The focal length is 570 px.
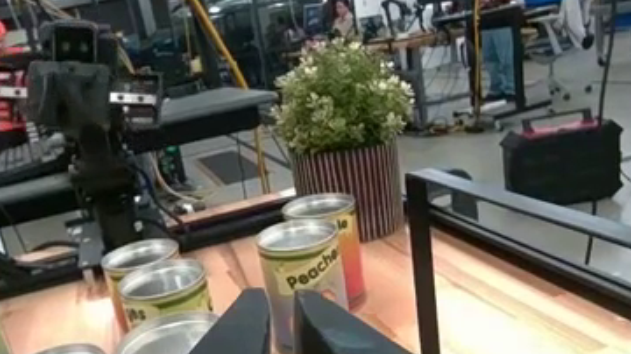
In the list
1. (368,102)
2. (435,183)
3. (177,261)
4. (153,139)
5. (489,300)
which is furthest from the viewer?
(153,139)

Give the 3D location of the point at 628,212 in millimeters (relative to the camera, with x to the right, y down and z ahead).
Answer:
(1431, 174, 2844)

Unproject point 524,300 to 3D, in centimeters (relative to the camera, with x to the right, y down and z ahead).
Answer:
(17.7, 10.7, 51.0)

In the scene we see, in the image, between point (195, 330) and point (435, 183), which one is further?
point (195, 330)

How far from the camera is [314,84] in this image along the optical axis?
0.649 metres

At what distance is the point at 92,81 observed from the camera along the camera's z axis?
1.737ft

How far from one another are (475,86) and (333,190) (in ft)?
12.845

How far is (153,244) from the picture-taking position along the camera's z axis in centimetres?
48.7

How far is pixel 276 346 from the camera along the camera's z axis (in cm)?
48.0

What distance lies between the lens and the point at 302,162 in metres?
0.687

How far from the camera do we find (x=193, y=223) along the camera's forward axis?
2.594 ft

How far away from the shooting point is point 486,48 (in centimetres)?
438.7

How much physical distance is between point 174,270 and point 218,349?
36.8 cm

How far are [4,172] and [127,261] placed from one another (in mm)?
727

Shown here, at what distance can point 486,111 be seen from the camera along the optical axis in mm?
4445

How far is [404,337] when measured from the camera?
1.559 feet

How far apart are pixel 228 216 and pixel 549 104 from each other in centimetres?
395.8

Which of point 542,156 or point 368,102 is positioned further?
point 542,156

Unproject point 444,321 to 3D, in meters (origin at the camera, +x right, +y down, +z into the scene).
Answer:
(0.107, 0.123, 0.492)

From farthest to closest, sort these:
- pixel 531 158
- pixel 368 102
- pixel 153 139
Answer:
pixel 531 158 → pixel 153 139 → pixel 368 102

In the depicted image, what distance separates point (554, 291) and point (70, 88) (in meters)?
0.462

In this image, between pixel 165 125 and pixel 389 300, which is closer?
pixel 389 300

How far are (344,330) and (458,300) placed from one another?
0.462m
